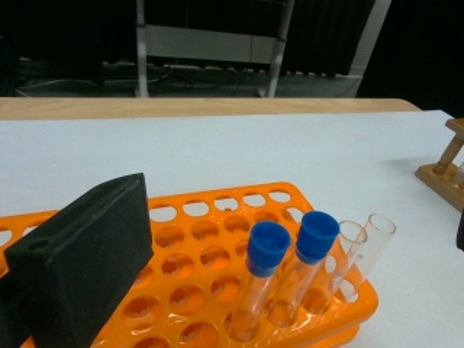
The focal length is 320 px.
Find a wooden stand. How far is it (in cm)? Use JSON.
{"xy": [437, 173], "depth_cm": 40.6}
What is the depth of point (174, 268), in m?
0.191
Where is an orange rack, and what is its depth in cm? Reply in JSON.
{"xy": [174, 308], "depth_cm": 16.7}
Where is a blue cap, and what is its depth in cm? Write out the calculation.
Position in the image: (270, 239)
Edge pixels: (261, 276), (274, 223)
Span in the image = √((274 - 261)² + (276 - 223)²) = 55 px
Physical span ≈ 2.2 cm
Depth = focal length × physical span / span in the image = 320 × 2.2 / 55 = 12.8 cm
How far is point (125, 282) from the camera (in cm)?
7.5
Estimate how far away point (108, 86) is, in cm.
175.7
